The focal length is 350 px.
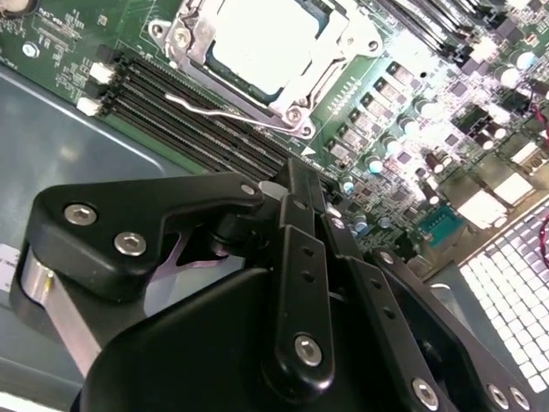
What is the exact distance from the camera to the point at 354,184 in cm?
22.1

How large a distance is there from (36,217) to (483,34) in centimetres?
19.2

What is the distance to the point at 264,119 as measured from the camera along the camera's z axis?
0.200 meters

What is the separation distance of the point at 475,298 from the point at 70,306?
0.198 m

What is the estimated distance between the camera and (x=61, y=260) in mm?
70

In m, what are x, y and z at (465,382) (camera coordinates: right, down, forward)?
(0.047, 0.043, 0.085)

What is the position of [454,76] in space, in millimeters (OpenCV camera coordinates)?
(97, -70, 186)

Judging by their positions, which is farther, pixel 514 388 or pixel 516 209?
pixel 516 209

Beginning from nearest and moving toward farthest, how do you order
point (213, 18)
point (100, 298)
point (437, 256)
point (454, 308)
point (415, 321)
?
point (100, 298)
point (415, 321)
point (213, 18)
point (454, 308)
point (437, 256)

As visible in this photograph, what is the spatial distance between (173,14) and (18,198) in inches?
6.27

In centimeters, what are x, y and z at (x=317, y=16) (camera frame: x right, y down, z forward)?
(2.1, -9.2, 16.6)

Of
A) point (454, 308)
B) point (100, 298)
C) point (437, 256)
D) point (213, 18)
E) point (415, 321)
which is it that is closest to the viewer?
point (100, 298)

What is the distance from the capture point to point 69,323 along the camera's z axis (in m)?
0.070

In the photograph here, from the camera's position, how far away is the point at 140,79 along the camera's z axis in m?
0.187

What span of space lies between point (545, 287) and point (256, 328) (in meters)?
0.160

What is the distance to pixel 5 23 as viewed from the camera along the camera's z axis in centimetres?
17.7

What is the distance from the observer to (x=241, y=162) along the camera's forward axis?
214 mm

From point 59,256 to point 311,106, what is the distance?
15.2 centimetres

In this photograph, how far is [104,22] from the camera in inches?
6.89

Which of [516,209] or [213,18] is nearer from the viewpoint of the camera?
[213,18]

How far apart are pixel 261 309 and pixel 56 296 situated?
0.043 meters

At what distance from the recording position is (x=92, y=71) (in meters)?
0.170
